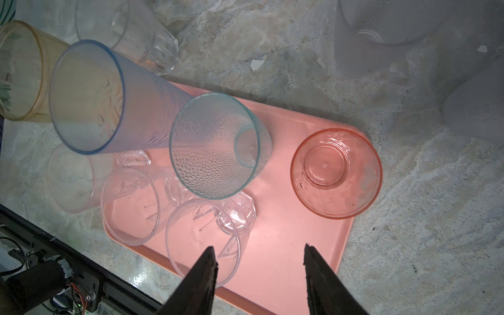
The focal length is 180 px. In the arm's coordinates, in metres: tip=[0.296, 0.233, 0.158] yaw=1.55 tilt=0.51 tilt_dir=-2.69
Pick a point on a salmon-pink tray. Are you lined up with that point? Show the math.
Salmon-pink tray: pixel (266, 287)
Spot straight below the gripper: (284, 194)
Gap right in the picture ≈ -0.024 m
Gap up in the picture ≈ -0.126 m
Picture right, in the arm's axes = (cos(yaw), sin(yaw)) = (cos(1.55), sin(1.55)) = (0.021, 1.000)
Picture up, in the arm's axes = (-sin(yaw), cos(yaw)) = (-1.000, 0.021)
Move = gap right × picture right + gap up × picture up = -0.024 × (0.021, 1.000) + (-0.126) × (-1.000, 0.021) = (0.125, -0.027) m
Goal = tip + move = (0.296, 0.233) + (0.125, -0.027) = (0.421, 0.206) m
Length of the move = √(0.125² + (-0.027)²) = 0.128 m
Lined up (within 0.02 m)? 0.128 ≥ 0.02, so no
